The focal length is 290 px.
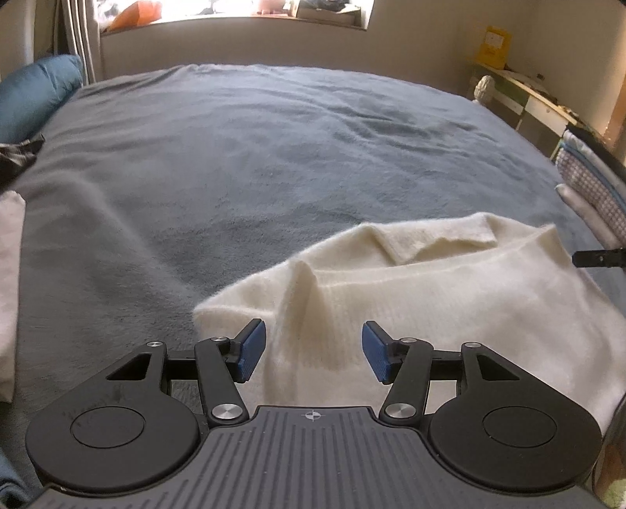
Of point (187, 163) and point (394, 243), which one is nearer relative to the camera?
point (394, 243)

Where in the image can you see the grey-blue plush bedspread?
[254,157]

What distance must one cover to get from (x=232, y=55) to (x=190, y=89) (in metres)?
0.921

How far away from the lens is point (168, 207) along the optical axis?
0.279m

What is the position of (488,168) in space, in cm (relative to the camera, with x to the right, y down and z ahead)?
(34.1, -17.4, 48.4)

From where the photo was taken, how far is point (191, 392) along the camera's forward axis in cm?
16.6

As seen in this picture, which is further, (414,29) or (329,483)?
(414,29)

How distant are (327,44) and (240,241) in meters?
1.478

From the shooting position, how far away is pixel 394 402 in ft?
0.217

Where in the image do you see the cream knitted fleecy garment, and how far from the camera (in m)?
(430,298), 0.203 m

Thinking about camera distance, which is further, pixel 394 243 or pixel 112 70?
pixel 112 70

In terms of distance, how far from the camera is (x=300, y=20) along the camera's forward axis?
112.7 centimetres

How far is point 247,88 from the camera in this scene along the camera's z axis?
55.8 centimetres

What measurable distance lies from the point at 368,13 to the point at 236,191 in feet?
5.041

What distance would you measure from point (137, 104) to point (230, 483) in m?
0.652

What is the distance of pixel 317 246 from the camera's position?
247mm

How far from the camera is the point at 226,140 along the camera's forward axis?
0.383 metres

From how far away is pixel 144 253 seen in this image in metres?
0.236

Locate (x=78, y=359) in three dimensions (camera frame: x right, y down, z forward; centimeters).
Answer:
(-18.1, 7.8, 16.0)
